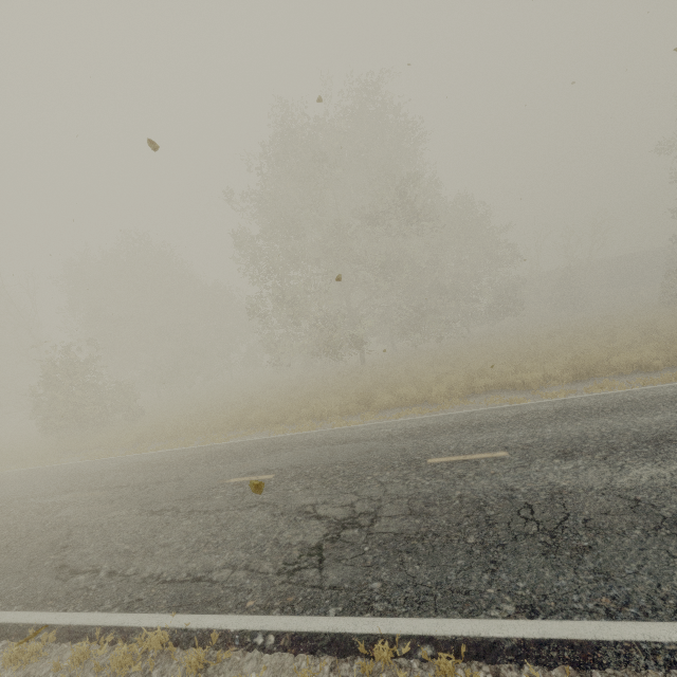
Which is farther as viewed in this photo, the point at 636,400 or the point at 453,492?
the point at 636,400

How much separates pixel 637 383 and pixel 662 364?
65.9 inches

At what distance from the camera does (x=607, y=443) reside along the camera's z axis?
607 centimetres

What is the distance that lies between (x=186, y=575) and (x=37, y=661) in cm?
173

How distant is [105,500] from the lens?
8414 millimetres

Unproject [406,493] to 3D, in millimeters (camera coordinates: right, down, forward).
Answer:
(1172, 2661, 5812)

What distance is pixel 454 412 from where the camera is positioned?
10.7 meters

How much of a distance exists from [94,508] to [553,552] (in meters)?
9.42

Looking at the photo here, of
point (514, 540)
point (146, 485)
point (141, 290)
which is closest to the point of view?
point (514, 540)

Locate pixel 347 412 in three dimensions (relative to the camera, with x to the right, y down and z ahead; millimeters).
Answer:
(350, 2859, 13164)

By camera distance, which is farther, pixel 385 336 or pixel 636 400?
pixel 385 336

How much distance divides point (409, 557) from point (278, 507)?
2820 mm

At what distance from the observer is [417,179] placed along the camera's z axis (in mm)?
18828

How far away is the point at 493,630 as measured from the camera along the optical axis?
3.20 metres

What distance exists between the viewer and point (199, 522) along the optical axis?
6348mm

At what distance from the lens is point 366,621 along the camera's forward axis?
3584mm

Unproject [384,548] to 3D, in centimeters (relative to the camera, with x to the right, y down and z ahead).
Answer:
(62, 284, 459)

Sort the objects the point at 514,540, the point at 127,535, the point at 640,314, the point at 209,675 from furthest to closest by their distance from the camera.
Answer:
the point at 640,314 > the point at 127,535 > the point at 514,540 > the point at 209,675

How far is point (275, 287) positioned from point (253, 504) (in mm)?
15846

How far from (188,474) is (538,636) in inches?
334

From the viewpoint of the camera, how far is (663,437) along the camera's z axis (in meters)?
5.89

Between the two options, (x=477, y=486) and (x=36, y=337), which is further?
(x=36, y=337)
